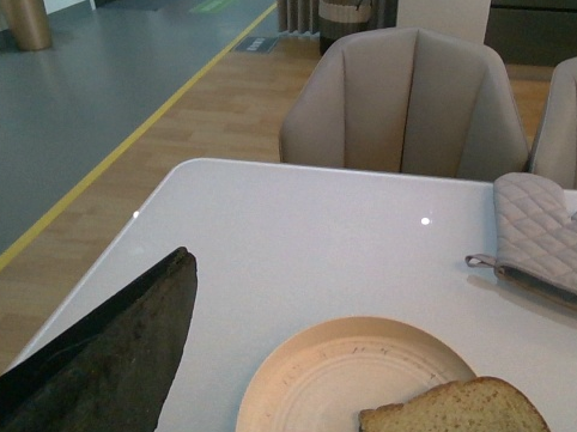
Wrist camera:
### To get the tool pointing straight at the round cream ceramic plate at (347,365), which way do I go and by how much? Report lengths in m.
left 0.006 m, then down 0.336 m

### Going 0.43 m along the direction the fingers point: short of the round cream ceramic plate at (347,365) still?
no

